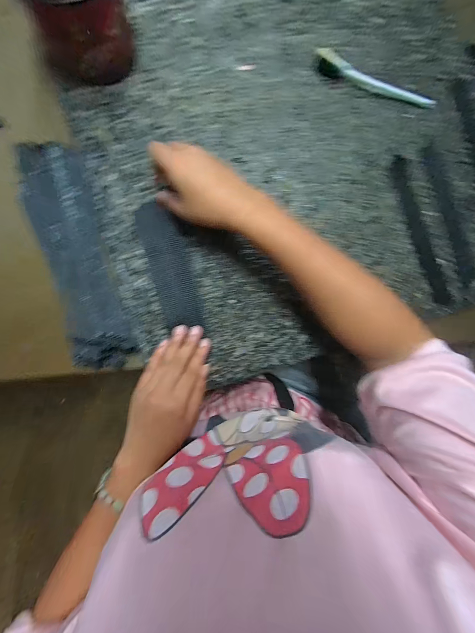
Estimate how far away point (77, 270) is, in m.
0.28
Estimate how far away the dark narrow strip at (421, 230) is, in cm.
37.8
